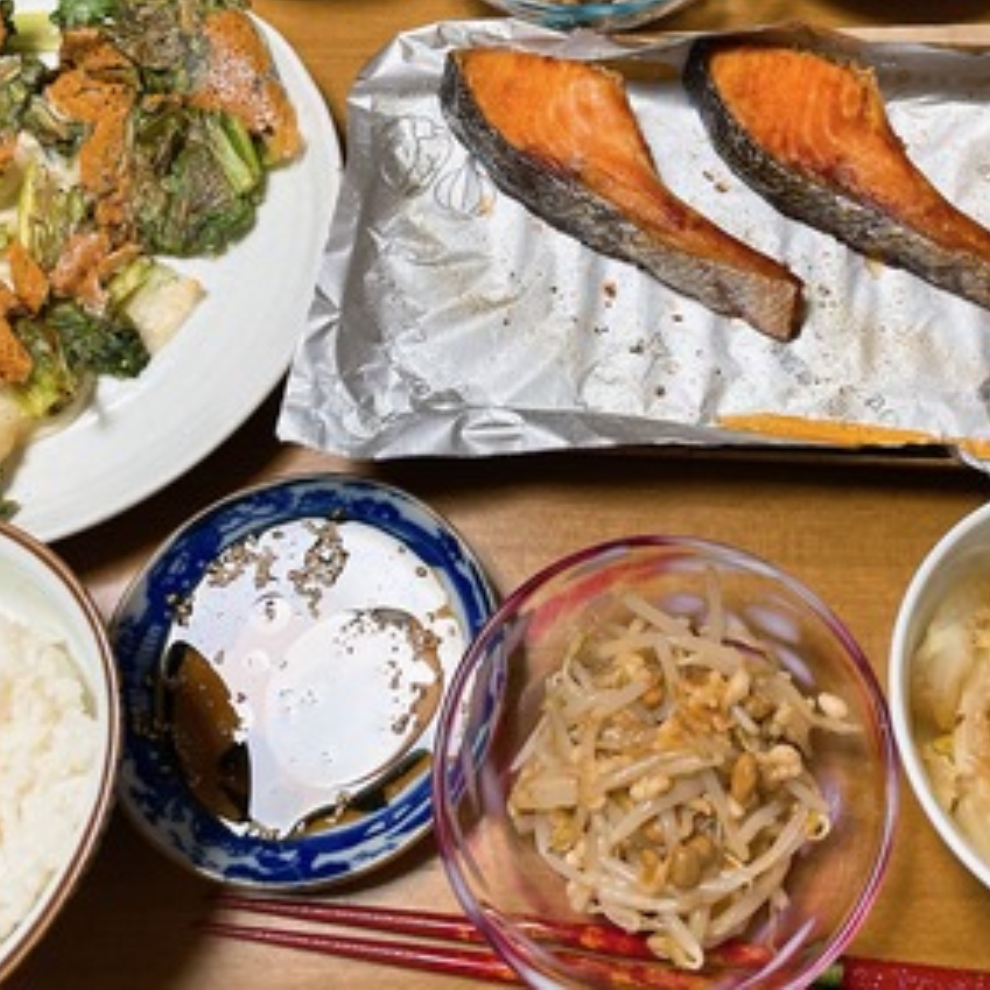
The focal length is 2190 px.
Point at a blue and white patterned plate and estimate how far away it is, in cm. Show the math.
Position in the image: (292, 680)
Endpoints: (211, 876), (372, 484)
Size in pixels = √((372 − 211)² + (876 − 484)²) = 424 px
Actual size ≈ 10.7 cm
Distance = focal length × actual size / size in pixels = 2190 × 10.7 / 424 = 55.3 cm
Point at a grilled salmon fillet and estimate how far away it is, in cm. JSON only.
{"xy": [858, 173], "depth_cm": 62.5}
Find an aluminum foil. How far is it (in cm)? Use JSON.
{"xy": [708, 379], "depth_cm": 60.9}
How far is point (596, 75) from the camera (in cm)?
64.6
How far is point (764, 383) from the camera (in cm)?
60.7
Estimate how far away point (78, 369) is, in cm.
59.4
